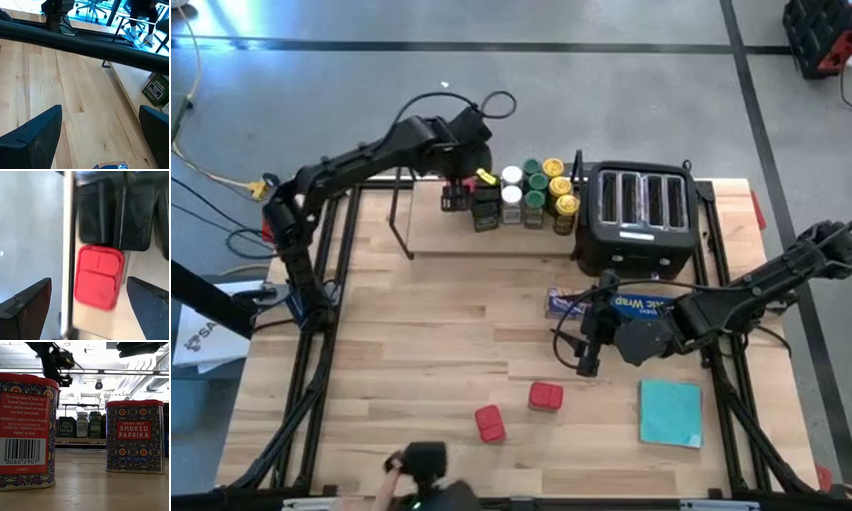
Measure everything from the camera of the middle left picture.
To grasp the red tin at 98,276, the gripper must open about 0.04 m.
